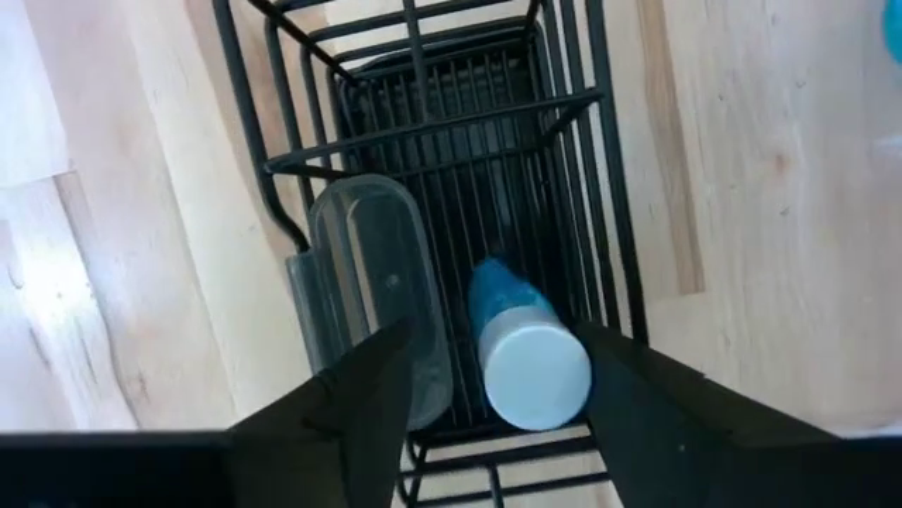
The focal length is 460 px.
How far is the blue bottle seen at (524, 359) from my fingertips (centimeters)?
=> The blue bottle seen at (524, 359) sits 1.8 centimeters from the gripper's fingertips.
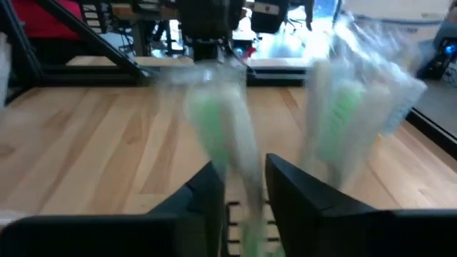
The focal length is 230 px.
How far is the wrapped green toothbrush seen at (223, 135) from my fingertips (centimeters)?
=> The wrapped green toothbrush seen at (223, 135) sits 2.5 centimeters from the gripper's fingertips.
